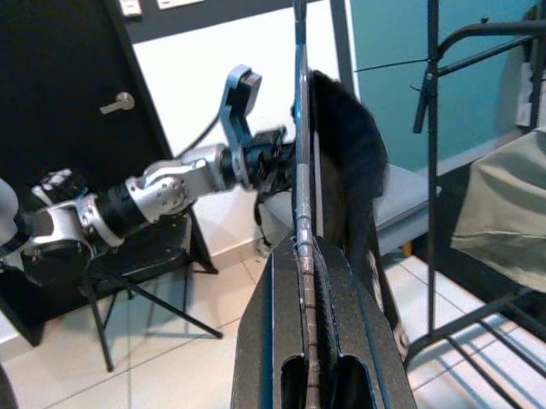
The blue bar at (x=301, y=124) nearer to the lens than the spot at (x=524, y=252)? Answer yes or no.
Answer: Yes
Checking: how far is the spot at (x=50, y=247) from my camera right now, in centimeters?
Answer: 33.3 centimeters
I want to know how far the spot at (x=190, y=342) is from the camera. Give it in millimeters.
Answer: 1167 millimeters
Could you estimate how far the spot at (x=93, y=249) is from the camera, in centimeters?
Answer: 36.5 centimeters
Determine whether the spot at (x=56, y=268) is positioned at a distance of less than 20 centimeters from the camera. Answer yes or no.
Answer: No
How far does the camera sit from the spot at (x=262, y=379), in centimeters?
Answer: 6.3 centimeters
